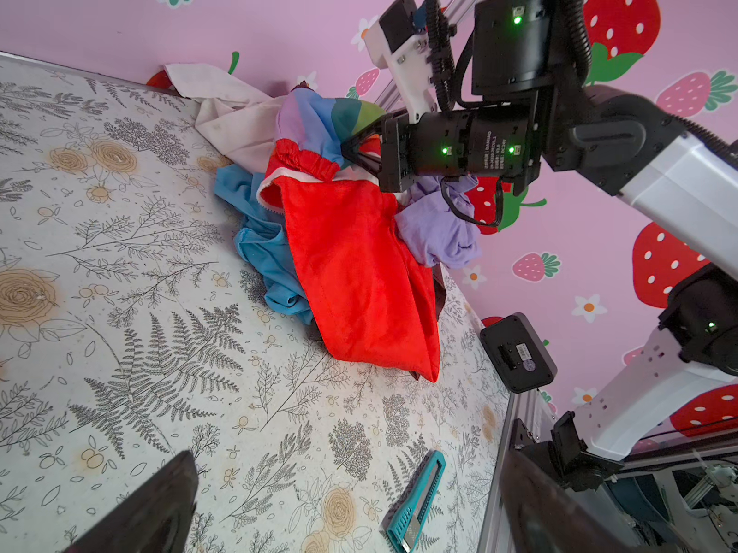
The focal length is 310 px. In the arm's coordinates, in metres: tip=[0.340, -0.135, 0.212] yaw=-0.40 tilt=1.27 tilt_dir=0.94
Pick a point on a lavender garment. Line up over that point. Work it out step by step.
Lavender garment: pixel (439, 237)
Where the gripper would land: (175, 534)
Offset right in the picture ≈ 0.171 m
Offset up in the picture ≈ 0.269 m
Picture right, in the arm's axes = (cos(yaw), sin(yaw)) = (cos(-0.40), sin(-0.40)) = (0.921, -0.389)
Picture up, in the arm's axes = (-sin(yaw), cos(yaw)) = (0.389, 0.921)
Move = offset right × picture right + offset up × picture up = 0.171 × (0.921, -0.389) + 0.269 × (0.389, 0.921) = (0.262, 0.181) m
Goal = tip + move = (0.340, -0.135) + (0.262, 0.181) = (0.602, 0.046) m
Distance to move = √(0.262² + 0.181²) = 0.318 m
Lined up before moving (within 0.02 m)? 0.318 ≥ 0.02, so no
